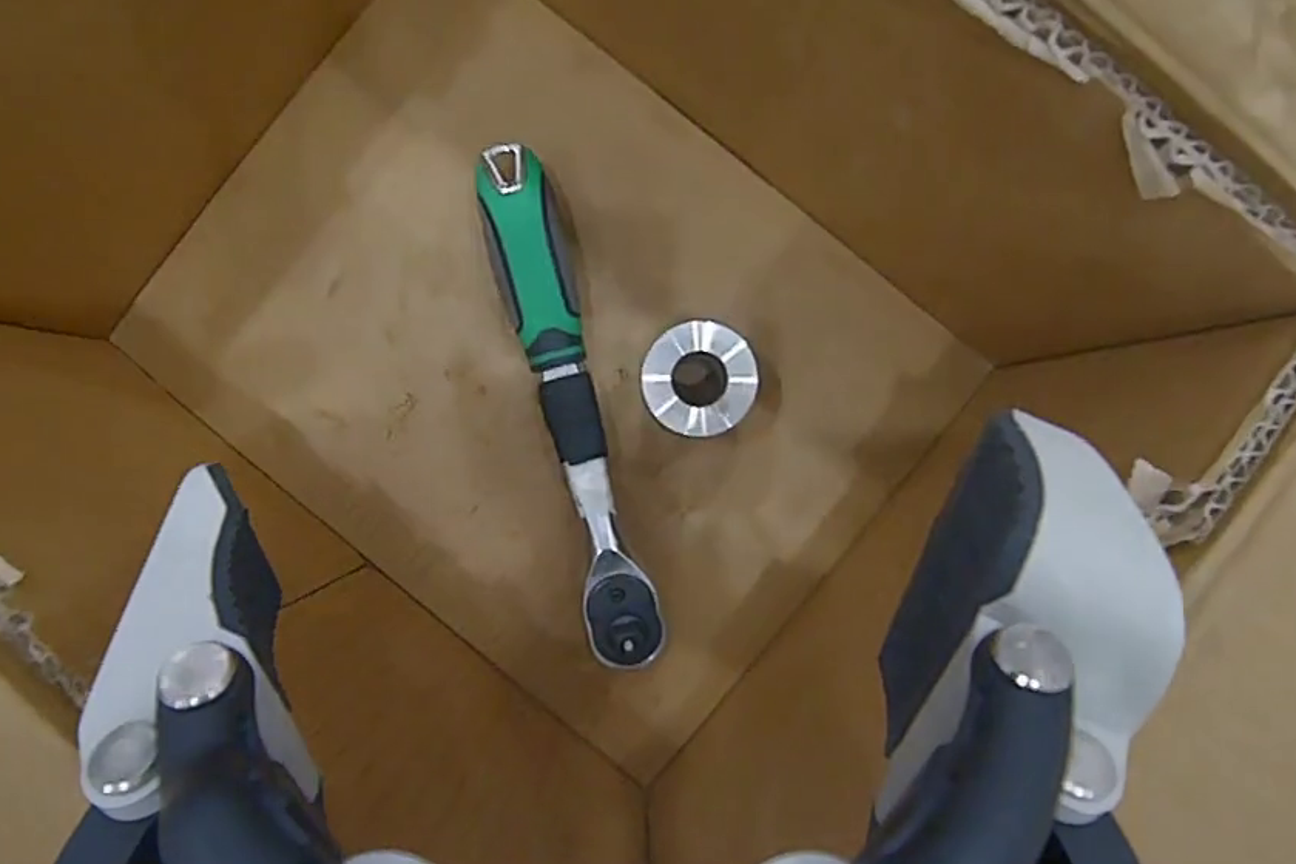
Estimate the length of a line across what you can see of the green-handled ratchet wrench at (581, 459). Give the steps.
Physical size ≈ 19.9 cm
Opposite edges: (503, 144), (633, 666)
Size in the image = √((633 - 503)² + (666 - 144)²) = 538 px
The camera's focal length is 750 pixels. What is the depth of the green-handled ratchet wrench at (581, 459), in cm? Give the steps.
Depth = focal length · physical size / size in the image = 750 · 19.9 / 538 = 27.7 cm
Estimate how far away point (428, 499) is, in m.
0.29
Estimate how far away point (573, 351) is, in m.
0.28
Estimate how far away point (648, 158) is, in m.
0.30
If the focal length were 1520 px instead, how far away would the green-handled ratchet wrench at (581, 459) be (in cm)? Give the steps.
Depth = focal length · physical size / size in the image = 1520 · 19.9 / 538 = 56.2 cm
